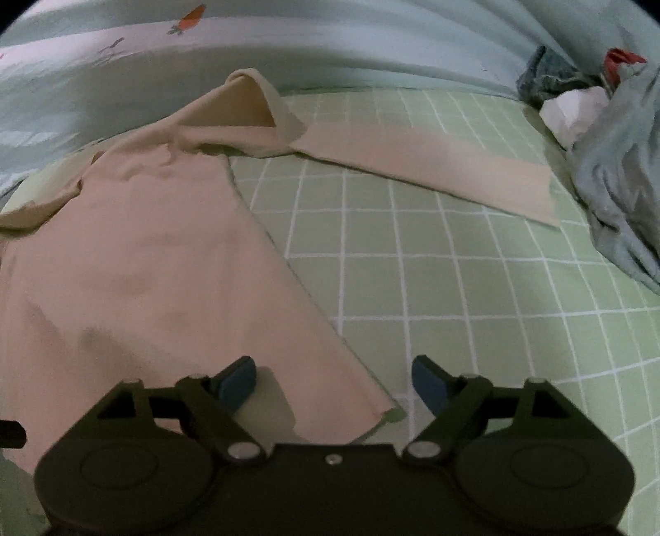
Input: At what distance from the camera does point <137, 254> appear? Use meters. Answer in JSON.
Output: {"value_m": 0.215}
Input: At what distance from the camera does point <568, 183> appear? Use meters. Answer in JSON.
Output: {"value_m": 0.251}
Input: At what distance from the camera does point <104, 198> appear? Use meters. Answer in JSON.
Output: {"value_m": 0.266}
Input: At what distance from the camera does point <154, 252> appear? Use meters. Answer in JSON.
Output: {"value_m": 0.216}
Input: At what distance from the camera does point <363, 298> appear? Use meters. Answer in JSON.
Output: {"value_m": 0.186}
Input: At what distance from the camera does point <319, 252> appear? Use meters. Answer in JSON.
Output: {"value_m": 0.209}
